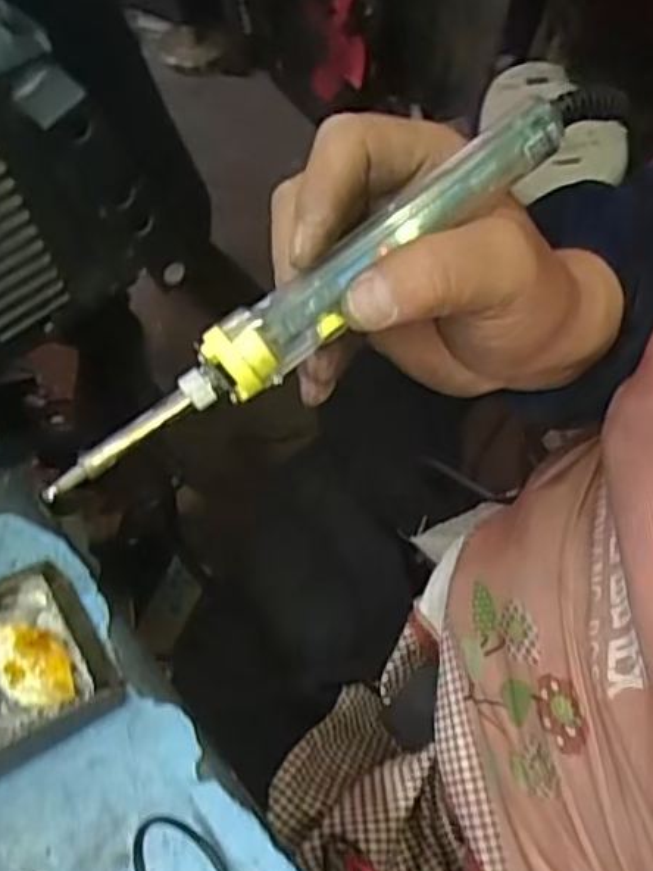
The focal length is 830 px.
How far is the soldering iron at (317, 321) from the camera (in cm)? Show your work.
Opposite edges: (46, 499), (611, 94)
True size across the line of sight ≈ 23.7 cm
Apparent size = √((611 - 46)² + (499 - 94)²) = 695 px
Depth = focal length × true size / apparent size = 830 × 23.7 / 695 = 28.3 cm
